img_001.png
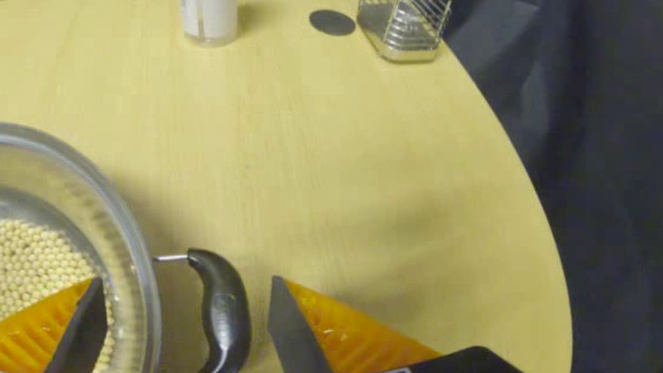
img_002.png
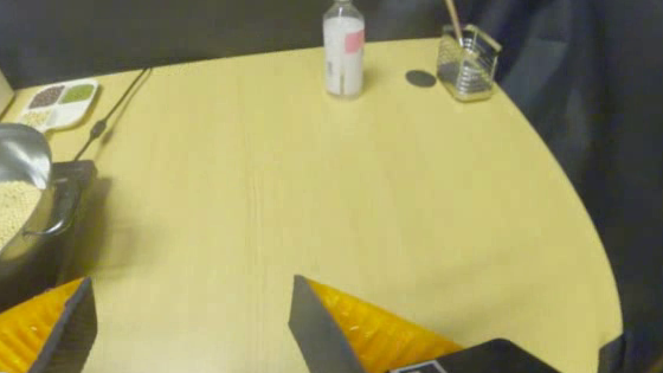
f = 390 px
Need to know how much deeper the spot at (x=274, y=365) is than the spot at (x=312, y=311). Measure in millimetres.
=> ~193 millimetres
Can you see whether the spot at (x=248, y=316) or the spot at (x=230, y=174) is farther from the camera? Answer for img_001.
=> The spot at (x=230, y=174)
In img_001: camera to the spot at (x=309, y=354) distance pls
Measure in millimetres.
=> ~109 millimetres
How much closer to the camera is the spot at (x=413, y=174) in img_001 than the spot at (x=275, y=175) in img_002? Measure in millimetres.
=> 181 millimetres
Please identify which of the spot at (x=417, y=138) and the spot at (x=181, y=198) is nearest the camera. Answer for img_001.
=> The spot at (x=181, y=198)
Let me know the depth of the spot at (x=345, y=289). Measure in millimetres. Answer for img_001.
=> ~250 millimetres
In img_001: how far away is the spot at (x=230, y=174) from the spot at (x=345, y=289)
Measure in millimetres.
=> ~128 millimetres
